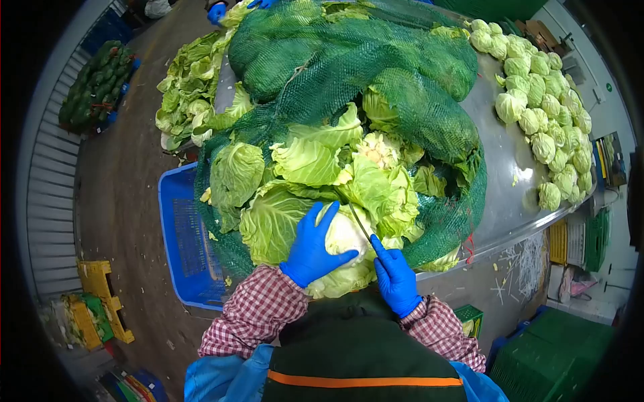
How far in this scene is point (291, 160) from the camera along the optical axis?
44.2cm

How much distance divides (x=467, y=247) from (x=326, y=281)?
1.292 feet

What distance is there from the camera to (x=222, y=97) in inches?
20.57

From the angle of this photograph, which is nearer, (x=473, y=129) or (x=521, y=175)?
(x=473, y=129)

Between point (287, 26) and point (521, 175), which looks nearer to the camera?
point (287, 26)

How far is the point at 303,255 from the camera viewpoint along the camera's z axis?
1.062 ft

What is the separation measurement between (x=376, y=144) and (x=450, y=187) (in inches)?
10.44

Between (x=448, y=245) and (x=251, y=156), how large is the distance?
18.88 inches

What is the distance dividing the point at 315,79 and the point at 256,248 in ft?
1.229

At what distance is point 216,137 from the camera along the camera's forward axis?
0.471 metres

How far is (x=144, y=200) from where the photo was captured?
1.294m

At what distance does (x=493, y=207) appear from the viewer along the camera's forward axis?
1.658 ft

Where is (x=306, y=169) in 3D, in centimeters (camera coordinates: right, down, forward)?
(-5.1, -6.5, 44.3)

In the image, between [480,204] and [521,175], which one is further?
[521,175]

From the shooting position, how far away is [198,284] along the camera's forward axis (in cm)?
77.4

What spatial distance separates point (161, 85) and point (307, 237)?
1210 millimetres

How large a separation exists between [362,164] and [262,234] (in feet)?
0.826

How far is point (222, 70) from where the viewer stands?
53.8cm

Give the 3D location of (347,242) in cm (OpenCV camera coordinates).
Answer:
(3.1, 7.8, 35.7)

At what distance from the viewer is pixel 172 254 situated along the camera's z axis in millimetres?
685

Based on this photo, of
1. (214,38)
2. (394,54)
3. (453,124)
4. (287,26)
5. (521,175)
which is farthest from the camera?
(214,38)

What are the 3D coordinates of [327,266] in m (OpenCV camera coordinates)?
(-0.003, 0.110, 0.324)

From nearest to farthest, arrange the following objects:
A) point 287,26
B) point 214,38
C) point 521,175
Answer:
point 287,26
point 521,175
point 214,38
